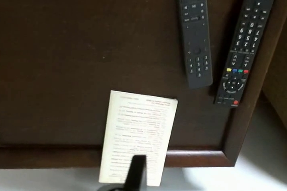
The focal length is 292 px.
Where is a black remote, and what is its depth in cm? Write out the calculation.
Pixel: (196, 38)
Edge pixels: (181, 37), (209, 35)
Size in the image = √((209 - 181)² + (37 - 35)²) = 28 px
True size ≈ 4.6 cm
Depth = focal length · true size / size in the image = 292 · 4.6 / 28 = 48.0 cm
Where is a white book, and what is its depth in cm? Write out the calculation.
Pixel: (137, 134)
Edge pixels: (104, 136), (168, 145)
Size in the image = √((168 - 104)² + (145 - 136)²) = 65 px
True size ≈ 12.3 cm
Depth = focal length · true size / size in the image = 292 · 12.3 / 65 = 55.3 cm
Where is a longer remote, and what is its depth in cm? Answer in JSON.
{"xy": [246, 45], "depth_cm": 48.5}
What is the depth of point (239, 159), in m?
0.82
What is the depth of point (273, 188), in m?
0.74
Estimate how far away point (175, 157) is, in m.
0.60
